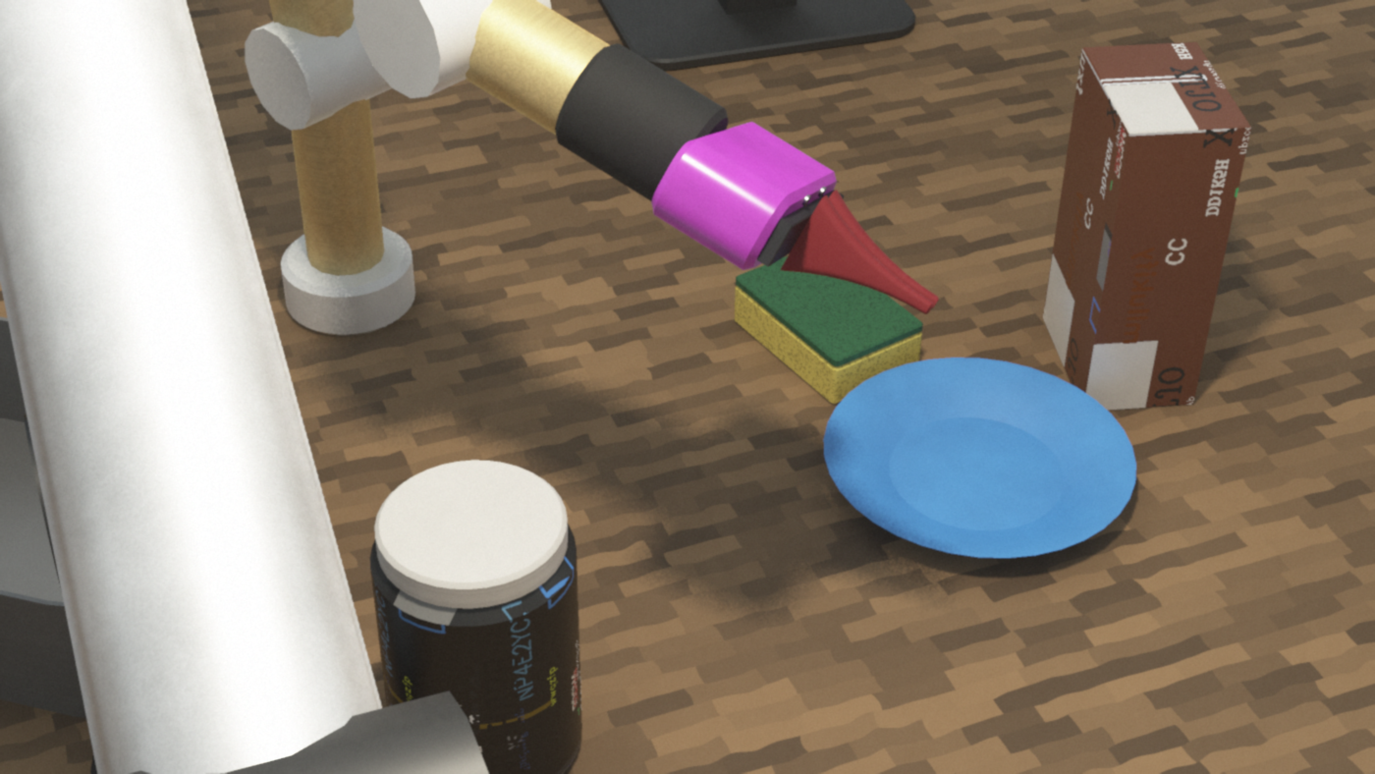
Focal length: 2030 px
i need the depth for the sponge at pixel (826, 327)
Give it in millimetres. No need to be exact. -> 1167 millimeters
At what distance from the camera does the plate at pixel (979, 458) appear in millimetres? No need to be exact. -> 1122 millimeters
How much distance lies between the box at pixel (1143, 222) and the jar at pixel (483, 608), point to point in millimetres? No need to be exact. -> 439 millimeters
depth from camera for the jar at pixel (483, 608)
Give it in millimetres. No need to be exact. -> 854 millimeters
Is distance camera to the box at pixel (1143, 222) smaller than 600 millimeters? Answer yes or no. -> no
